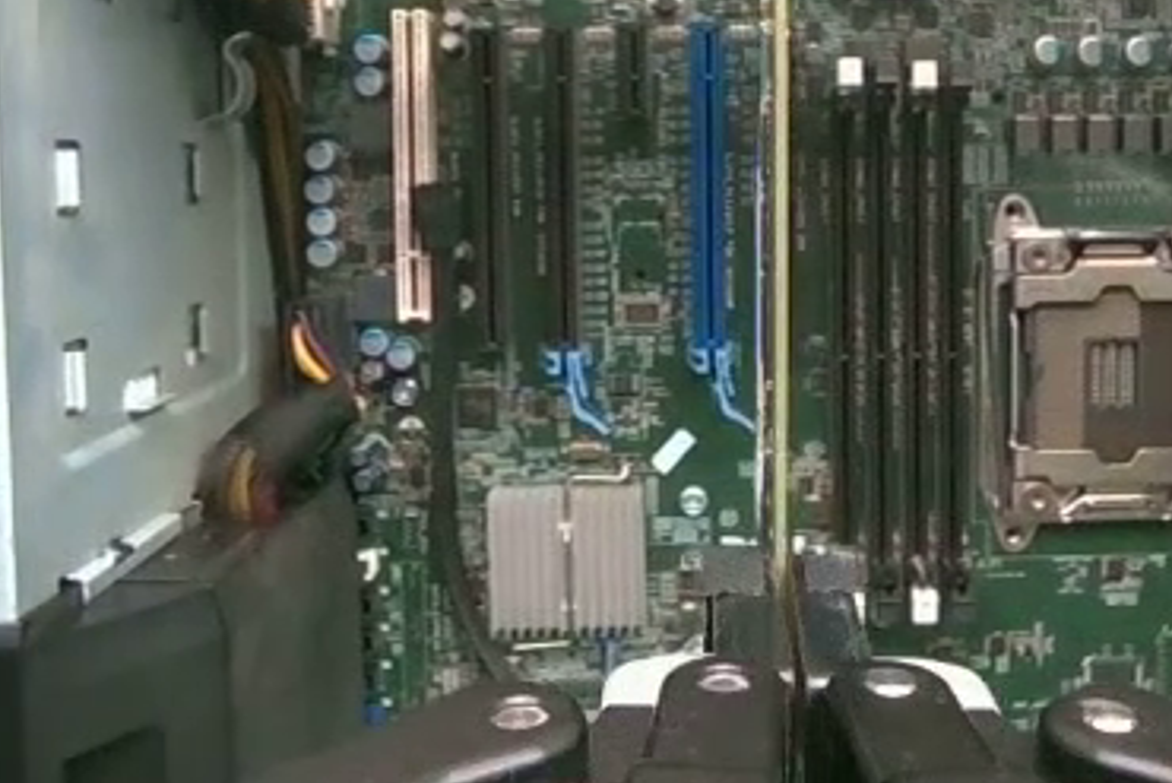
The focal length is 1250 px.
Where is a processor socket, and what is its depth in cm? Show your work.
Location: (1107, 388)
Endpoints: (1113, 232), (1113, 521)
Span in pixels = 521 - 232 = 289 px
True span: about 8.3 cm
Distance = focal length * true span / span in pixels = 1250 * 8.3 / 289 = 35.9 cm
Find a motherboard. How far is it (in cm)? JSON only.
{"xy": [926, 229], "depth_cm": 35.7}
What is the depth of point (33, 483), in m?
0.221
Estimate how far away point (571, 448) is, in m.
0.358
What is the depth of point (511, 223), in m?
0.356
